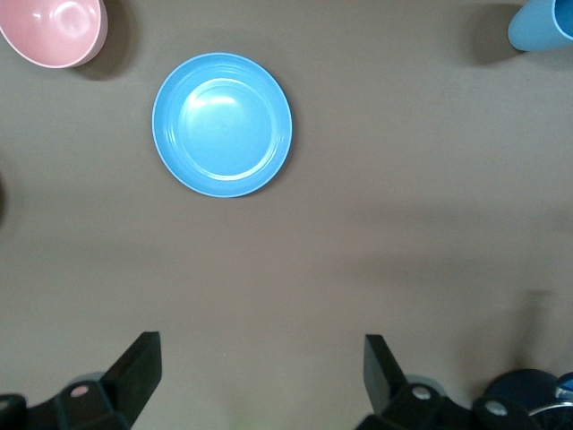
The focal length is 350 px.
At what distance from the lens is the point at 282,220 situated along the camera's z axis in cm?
54.4

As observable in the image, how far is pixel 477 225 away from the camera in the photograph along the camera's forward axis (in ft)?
1.755

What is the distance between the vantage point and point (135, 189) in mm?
539

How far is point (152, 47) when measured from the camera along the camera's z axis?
1.603ft

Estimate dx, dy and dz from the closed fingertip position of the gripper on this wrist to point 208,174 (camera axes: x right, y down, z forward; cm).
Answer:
(-11.1, -12.3, 35.9)

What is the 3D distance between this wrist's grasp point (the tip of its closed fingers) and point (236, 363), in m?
0.494

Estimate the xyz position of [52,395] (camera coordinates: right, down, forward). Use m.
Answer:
(-0.440, 0.333, 0.639)

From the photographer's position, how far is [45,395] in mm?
639

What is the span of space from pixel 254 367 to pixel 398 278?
0.296 meters

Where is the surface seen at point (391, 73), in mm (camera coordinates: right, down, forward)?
(145, -201, 487)

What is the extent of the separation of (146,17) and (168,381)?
1.950ft

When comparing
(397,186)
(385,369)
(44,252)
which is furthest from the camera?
(44,252)

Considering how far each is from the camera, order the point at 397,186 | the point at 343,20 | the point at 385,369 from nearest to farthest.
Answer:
the point at 385,369, the point at 343,20, the point at 397,186

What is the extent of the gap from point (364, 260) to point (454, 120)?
24.7 centimetres

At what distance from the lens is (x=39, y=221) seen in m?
0.557

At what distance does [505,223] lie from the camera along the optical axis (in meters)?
0.533

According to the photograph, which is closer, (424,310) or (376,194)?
(376,194)

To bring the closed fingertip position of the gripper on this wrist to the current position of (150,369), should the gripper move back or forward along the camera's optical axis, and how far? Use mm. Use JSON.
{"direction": "back", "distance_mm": 25}

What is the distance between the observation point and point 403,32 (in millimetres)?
474

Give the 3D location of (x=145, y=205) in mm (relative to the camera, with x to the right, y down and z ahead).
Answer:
(-226, -17, 545)

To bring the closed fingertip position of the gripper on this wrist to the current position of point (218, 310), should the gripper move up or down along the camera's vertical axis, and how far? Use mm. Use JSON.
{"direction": "down", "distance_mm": 99}

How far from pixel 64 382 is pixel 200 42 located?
638 millimetres

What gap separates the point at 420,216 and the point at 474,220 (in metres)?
0.084

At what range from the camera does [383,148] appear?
0.512m

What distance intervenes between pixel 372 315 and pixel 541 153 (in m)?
0.356

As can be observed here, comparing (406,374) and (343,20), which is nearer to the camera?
(343,20)

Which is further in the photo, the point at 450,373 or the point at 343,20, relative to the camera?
the point at 450,373
